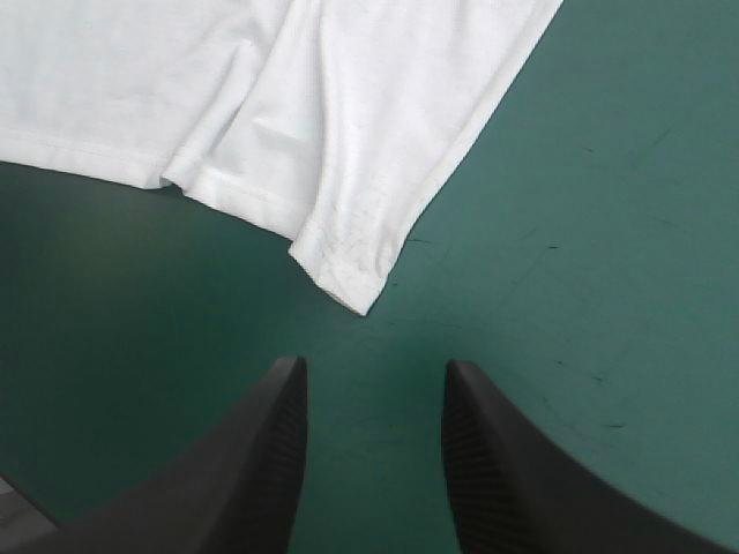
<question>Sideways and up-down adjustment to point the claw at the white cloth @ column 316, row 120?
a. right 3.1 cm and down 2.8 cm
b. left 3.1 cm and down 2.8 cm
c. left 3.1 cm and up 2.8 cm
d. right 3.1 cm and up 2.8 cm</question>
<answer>c.</answer>
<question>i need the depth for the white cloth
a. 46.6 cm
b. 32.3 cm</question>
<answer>b.</answer>
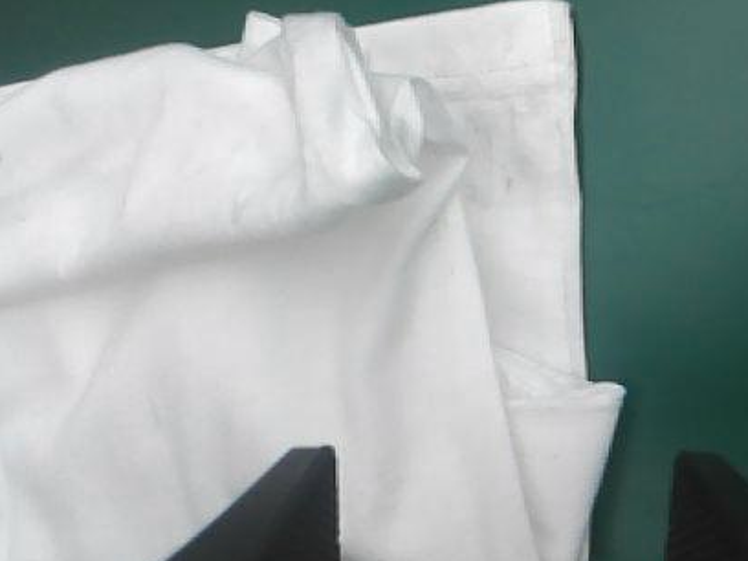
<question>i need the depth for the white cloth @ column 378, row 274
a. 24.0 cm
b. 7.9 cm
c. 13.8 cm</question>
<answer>a.</answer>
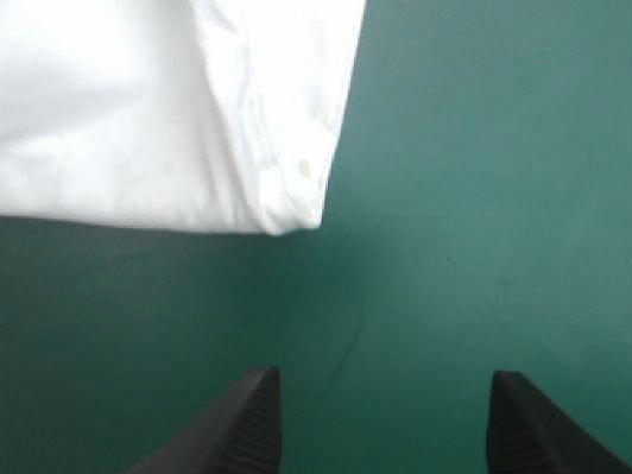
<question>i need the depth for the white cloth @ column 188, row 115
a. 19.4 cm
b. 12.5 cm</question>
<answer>a.</answer>
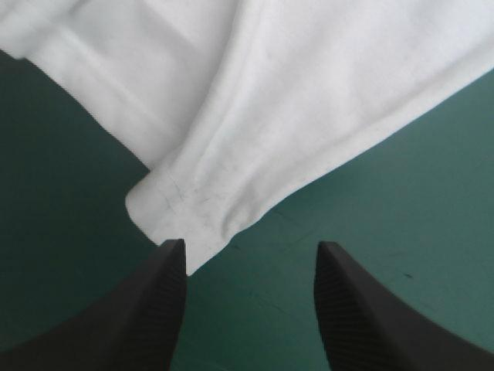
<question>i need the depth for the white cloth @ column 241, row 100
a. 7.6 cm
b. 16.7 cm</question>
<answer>b.</answer>
